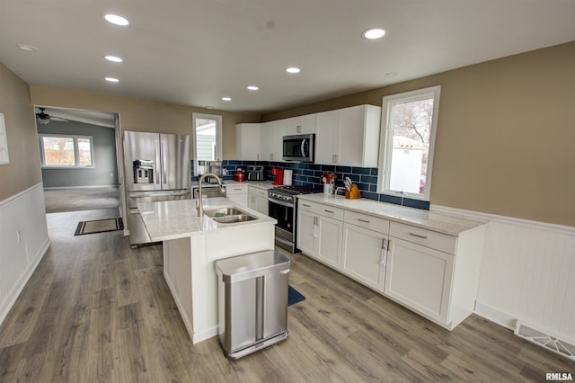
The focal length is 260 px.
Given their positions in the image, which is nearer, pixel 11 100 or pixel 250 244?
pixel 250 244

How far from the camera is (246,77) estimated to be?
120 inches

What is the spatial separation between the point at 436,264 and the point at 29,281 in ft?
13.7

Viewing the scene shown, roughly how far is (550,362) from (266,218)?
7.84 ft

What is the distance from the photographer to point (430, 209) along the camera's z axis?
2857mm

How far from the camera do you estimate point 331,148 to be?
12.1ft

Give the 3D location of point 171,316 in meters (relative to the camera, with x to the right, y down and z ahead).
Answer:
(-1.05, 1.12, 2.37)

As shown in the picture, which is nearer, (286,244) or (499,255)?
(499,255)

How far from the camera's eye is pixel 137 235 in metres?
3.93

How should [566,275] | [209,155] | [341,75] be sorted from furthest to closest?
[209,155]
[341,75]
[566,275]

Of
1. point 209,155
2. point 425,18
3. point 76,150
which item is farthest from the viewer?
point 76,150

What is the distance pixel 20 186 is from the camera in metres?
2.99

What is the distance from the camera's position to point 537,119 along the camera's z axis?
212 cm

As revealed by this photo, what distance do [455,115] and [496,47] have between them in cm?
67

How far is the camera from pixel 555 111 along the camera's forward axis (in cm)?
203

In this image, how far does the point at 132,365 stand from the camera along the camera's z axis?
1.81 m

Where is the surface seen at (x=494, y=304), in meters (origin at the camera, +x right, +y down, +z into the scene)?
(1.91, 1.04, 2.42)

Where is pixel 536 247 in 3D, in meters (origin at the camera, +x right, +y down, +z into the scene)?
(2.05, 0.46, 2.16)

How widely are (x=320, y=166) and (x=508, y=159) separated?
2.46 metres

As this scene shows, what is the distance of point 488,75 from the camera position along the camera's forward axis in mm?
2371

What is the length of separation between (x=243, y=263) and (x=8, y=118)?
309 centimetres

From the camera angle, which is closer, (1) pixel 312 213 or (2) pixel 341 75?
(2) pixel 341 75

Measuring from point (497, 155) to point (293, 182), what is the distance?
10.2 ft
